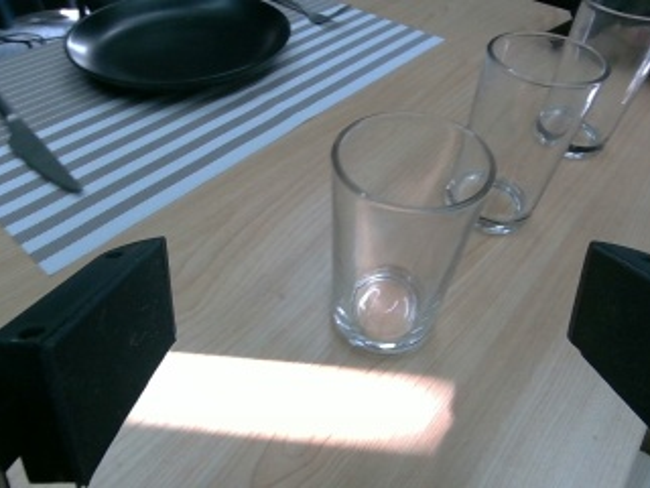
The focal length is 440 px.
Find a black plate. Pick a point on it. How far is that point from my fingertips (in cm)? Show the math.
Where the fingertips would meet: at (368, 273), depth ~ 11.4 cm
Black plate: at (149, 45), depth ~ 44.3 cm
Ahead = object depth - fingertip depth = 44.3 - 11.4 = 32.9 cm
Right of the fingertips ~ -19.4 cm
Down from the fingertips ~ -20.8 cm
Straight-line distance = sqrt(ahead**2 + right**2 + down**2) = sqrt(32.9**2 + (-19.4)**2 + (-20.8)**2) = 43.5 cm
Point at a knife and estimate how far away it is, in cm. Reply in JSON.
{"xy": [27, 147], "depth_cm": 34.0}
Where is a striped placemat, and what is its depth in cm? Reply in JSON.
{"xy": [143, 147], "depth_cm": 34.8}
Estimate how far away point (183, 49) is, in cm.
44.4
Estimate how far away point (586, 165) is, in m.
0.35
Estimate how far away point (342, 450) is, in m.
0.20
